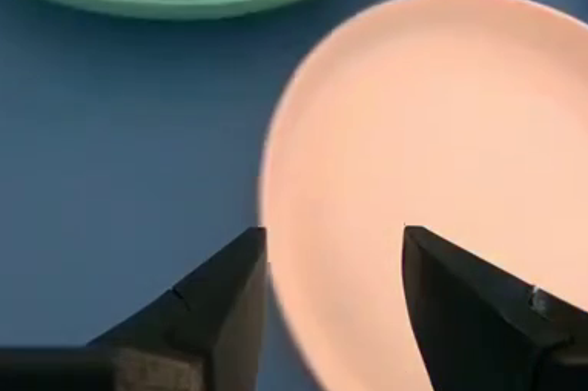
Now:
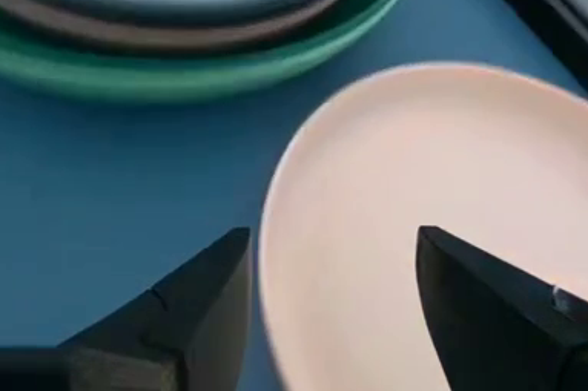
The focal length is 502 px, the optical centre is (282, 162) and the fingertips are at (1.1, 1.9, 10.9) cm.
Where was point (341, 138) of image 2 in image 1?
[349, 69]
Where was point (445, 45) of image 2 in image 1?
out of view
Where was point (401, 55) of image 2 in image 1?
out of view
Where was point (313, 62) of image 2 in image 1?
out of view
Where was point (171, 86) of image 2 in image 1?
[182, 8]
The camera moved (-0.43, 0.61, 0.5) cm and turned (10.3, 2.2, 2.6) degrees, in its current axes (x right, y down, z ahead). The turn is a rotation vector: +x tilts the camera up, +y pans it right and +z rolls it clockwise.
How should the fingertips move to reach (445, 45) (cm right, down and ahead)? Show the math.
Same point in image 1: out of view, so can't triangulate
Depth by eye ~ 25.7 cm
Right of the camera = (x - centre x) * depth / focal length = (445 - 282) * 25.7 / 502 = 8.3 cm
Down from the camera = (y - centre y) * depth / focal length = (45 - 162) * 25.7 / 502 = -6.0 cm
Offset = (right, down, depth) - fingertips = (8.3, -6.0, 25.7) - (1.1, 1.9, 10.9) = (7.2, -7.9, 14.8) cm
Between the fingers? no
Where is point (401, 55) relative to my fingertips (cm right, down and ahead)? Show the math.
Same point in image 1: out of view, so can't triangulate
Depth by eye ~ 24.6 cm
Right of the camera = (x - centre x) * depth / focal length = (401 - 282) * 24.6 / 502 = 5.8 cm
Down from the camera = (y - centre y) * depth / focal length = (55 - 162) * 24.6 / 502 = -5.2 cm
Offset = (right, down, depth) - fingertips = (5.8, -5.2, 24.6) - (1.1, 1.9, 10.9) = (4.7, -7.1, 13.7) cm
Between the fingers? no
